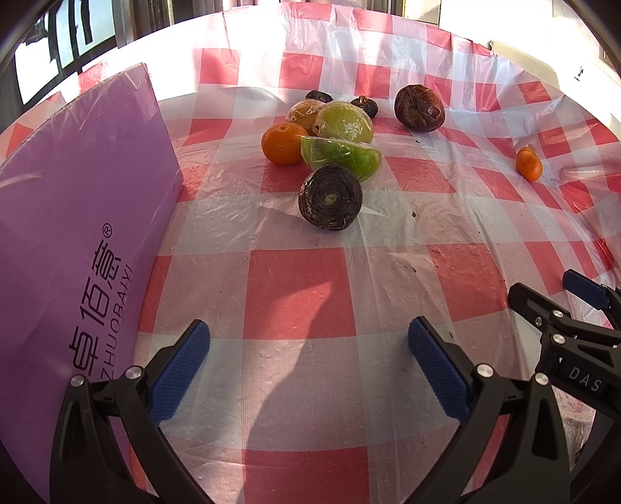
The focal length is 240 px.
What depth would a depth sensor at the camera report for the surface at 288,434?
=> Approx. 8.4 cm.
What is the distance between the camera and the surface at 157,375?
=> Approx. 6.2 cm.
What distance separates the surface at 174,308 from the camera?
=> Approx. 12.1 cm.
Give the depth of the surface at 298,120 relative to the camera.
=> Approx. 22.1 cm.
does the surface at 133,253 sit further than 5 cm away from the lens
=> Yes.
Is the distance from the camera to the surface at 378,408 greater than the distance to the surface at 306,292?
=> No.
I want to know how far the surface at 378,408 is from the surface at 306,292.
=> Approx. 7.1 cm.
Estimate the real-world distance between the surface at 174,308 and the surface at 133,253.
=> Approx. 4.0 cm.
